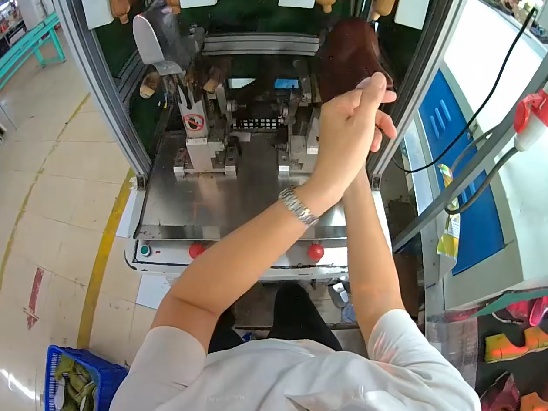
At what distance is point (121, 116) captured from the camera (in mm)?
549

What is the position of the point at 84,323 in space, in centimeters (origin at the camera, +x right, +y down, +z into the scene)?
(-122.0, 76.0, 127.6)

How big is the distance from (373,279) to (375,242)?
0.215 ft

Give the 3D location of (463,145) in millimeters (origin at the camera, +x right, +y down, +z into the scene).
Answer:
(607, -189, 689)

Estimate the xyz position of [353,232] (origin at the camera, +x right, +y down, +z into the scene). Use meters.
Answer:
(0.140, 0.048, 0.456)

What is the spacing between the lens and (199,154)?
2.201ft

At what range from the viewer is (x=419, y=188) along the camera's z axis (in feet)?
2.994

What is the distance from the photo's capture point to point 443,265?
0.781m

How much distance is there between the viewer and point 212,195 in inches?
32.25

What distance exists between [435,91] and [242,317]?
1379 mm

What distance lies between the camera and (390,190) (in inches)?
70.48

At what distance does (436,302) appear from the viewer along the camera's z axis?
715 mm

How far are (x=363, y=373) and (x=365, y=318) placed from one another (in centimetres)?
14.5

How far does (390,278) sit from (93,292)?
5.633ft

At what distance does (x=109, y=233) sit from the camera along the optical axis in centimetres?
154.7

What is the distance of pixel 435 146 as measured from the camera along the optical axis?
0.882 metres
